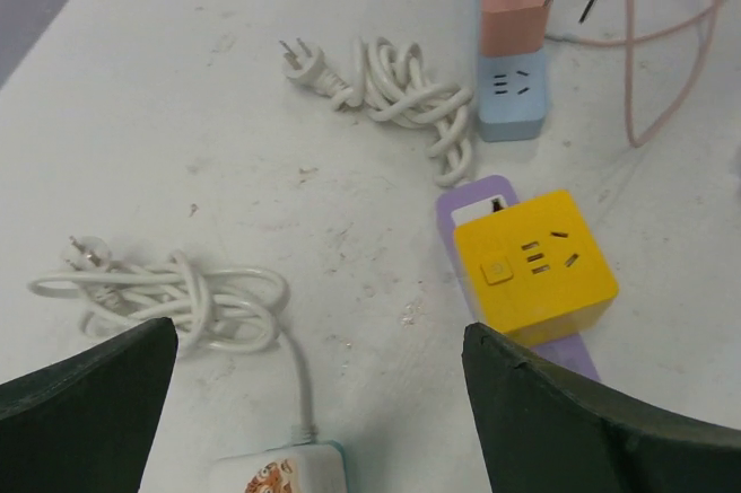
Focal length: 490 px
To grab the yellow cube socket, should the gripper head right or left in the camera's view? right
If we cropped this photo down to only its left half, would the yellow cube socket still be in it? no
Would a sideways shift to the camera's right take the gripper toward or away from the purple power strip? toward
